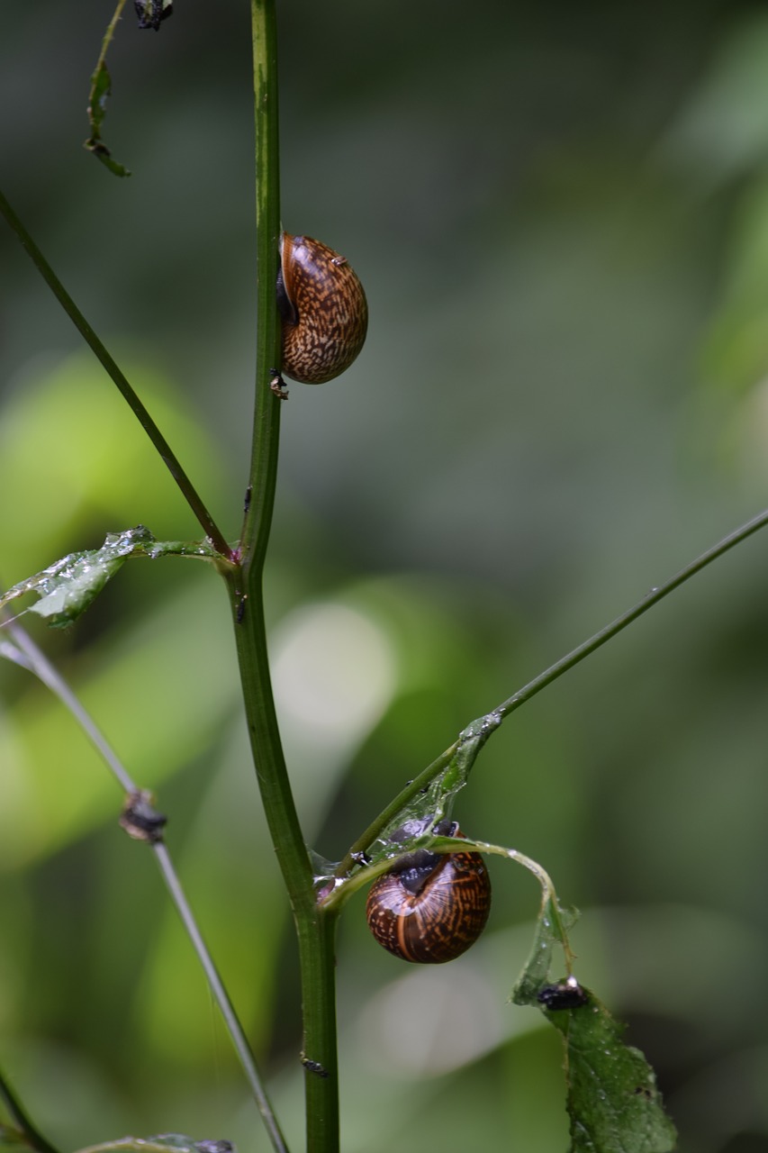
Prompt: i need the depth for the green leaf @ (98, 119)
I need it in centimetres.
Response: 19.7

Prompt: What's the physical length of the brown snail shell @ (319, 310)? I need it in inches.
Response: 0.8

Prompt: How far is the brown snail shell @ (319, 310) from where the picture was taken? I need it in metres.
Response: 0.223

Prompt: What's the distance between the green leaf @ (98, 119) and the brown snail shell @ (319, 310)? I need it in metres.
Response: 0.041

